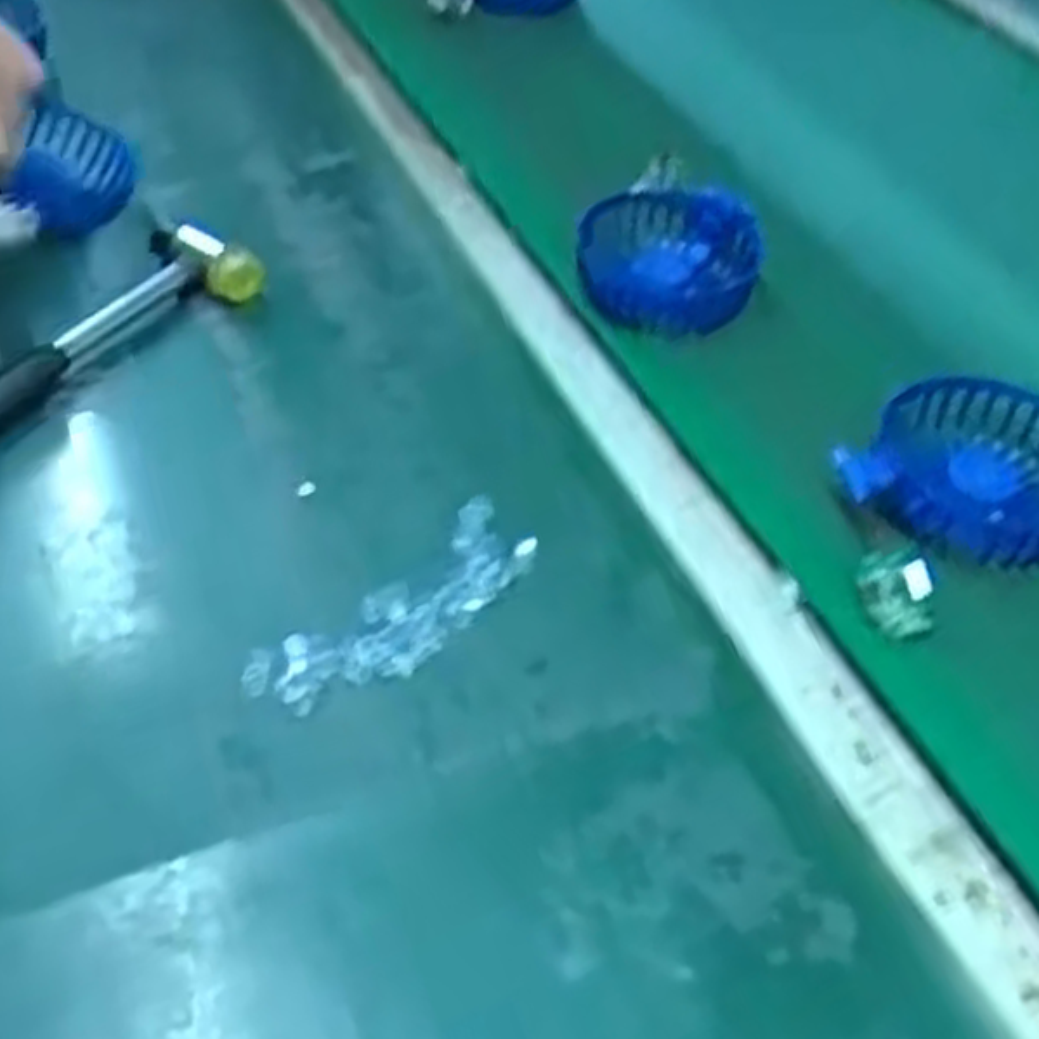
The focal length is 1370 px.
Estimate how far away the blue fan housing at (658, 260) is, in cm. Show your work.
Edge pixels: (575, 260), (762, 260)
Real size ≈ 9.1 cm
Size in pixels = 762 − 575 = 187 px
Distance = focal length × real size / size in pixels = 1370 × 9.1 / 187 = 66.7 cm
